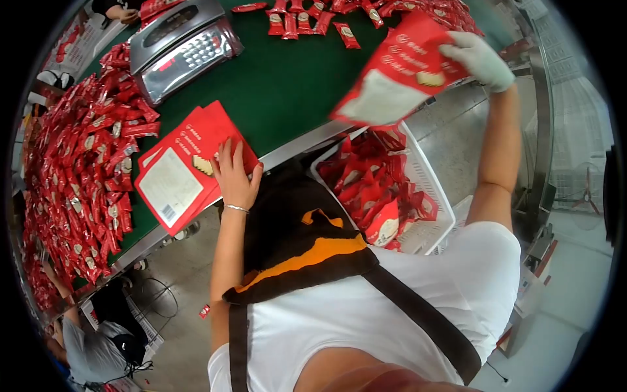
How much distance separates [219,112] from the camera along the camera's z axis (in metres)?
0.444

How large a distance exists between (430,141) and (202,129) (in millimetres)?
1427

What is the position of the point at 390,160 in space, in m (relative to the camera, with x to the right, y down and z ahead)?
(0.391, -0.178, 0.949)

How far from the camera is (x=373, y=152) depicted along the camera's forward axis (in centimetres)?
93.9

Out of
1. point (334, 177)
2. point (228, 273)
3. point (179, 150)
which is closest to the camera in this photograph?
point (228, 273)

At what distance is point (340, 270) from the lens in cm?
23.0

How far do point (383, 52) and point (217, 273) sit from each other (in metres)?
0.503

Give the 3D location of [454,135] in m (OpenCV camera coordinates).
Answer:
(1.153, -0.491, 1.271)

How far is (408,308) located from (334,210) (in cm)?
39.9

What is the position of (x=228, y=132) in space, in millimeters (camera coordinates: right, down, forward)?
(-210, -159, 452)

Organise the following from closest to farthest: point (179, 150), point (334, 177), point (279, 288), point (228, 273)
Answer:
point (279, 288)
point (228, 273)
point (179, 150)
point (334, 177)

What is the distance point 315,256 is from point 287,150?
12.10 inches

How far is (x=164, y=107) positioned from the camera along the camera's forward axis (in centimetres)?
44.6

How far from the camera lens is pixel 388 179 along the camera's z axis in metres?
1.035

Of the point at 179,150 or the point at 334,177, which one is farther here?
the point at 334,177

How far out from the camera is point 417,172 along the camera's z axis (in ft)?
2.985

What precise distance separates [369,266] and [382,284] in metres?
0.033

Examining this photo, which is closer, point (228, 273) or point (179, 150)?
point (228, 273)

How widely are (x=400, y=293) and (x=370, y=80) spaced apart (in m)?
0.319

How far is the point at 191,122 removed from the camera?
1.416 ft

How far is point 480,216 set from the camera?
0.215m

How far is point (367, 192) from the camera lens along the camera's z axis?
75.8 cm
